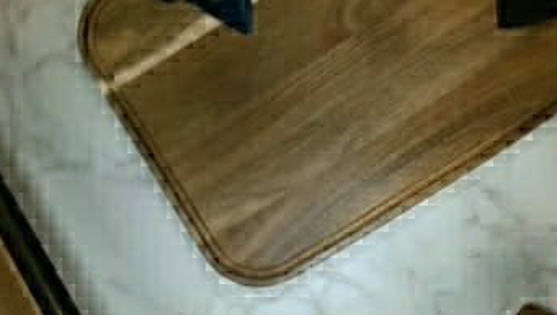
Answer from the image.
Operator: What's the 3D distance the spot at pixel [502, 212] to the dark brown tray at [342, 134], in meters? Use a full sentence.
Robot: The actual distance between the spot at pixel [502, 212] and the dark brown tray at [342, 134] is close to 0.153 metres.
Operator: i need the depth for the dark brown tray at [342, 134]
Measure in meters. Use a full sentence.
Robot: The dark brown tray at [342, 134] appears at a camera distance of 0.430 metres.
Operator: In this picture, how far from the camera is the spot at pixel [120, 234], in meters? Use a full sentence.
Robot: From the lens, the spot at pixel [120, 234] is about 0.441 metres away.
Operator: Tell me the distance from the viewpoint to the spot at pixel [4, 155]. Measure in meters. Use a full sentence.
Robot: The camera is separated from the spot at pixel [4, 155] by 0.454 metres.
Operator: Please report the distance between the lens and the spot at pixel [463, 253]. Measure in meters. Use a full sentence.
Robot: The distance between the lens and the spot at pixel [463, 253] is 0.431 metres.
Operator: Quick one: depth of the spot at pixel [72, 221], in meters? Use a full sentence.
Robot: The spot at pixel [72, 221] lies at roughly 0.444 metres from the camera.
